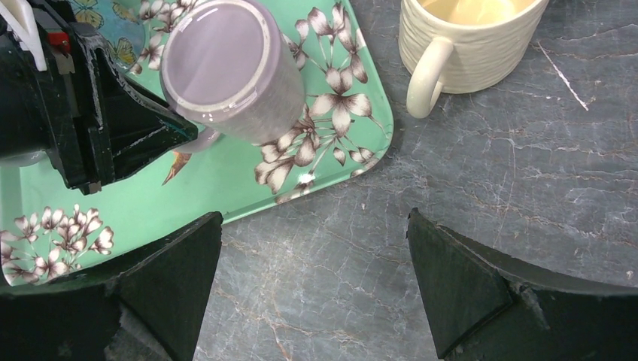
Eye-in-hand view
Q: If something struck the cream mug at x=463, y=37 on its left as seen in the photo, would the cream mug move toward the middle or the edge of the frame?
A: The edge.
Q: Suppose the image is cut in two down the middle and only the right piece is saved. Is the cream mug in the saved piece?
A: Yes.
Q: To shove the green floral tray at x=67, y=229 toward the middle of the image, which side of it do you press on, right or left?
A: Left.
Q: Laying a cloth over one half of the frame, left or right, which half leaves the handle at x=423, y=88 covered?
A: Right.
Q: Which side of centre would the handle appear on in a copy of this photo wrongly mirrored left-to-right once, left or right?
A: Left.
